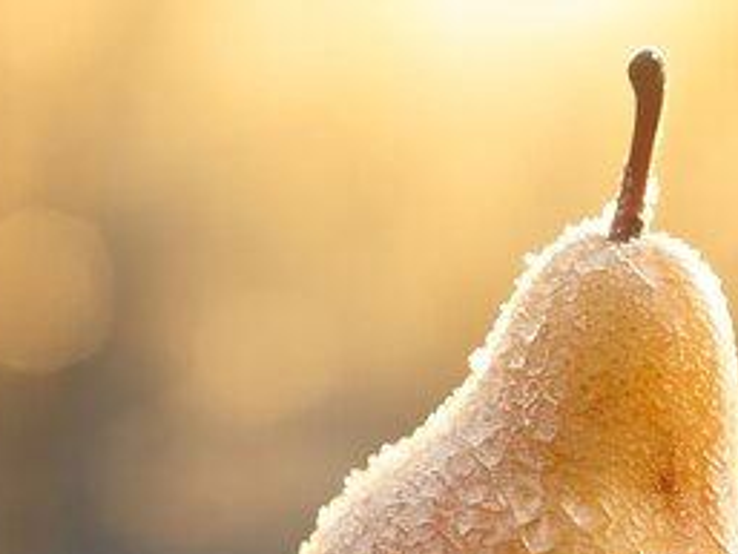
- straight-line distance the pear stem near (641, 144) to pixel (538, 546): 6 cm.
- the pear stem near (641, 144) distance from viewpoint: 34 cm.
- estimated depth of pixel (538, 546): 33 cm.
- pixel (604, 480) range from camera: 33 cm.
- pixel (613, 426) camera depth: 33 cm.
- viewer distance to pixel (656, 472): 33 cm.
